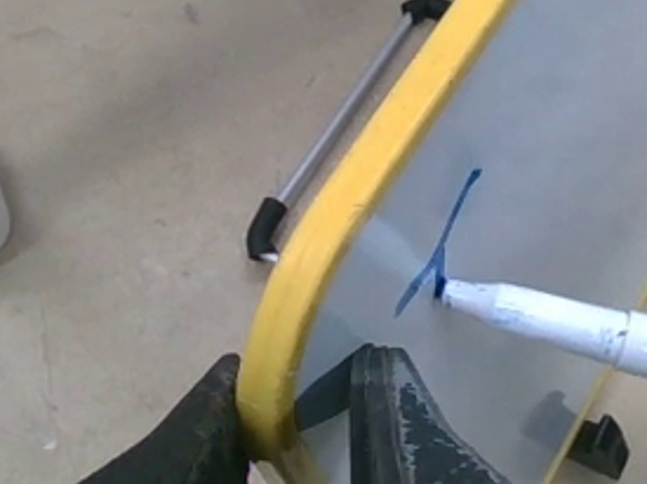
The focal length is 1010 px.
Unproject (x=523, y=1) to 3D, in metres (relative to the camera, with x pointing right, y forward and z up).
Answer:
(0.029, 0.145, 0.035)

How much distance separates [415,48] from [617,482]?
0.208 meters

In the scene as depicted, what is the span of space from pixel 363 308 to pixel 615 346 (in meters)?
0.042

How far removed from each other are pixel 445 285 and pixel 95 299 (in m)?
0.262

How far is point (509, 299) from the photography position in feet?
0.525

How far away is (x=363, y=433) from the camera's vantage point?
130mm

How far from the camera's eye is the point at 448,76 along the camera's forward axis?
0.132 m

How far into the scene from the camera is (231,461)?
4.96 inches

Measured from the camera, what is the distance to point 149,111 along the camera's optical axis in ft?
1.427

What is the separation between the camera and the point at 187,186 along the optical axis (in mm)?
424

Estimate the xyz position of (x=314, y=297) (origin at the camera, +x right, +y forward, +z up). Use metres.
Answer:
(-0.001, 0.122, -0.007)

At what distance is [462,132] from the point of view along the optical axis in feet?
0.472

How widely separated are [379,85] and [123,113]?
0.113 metres

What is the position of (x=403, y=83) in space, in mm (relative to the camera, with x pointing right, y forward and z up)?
(11, 133, 21)

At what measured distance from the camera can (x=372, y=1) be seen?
46.8 centimetres

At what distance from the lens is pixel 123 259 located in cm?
41.0

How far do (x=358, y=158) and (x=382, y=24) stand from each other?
13.70 inches
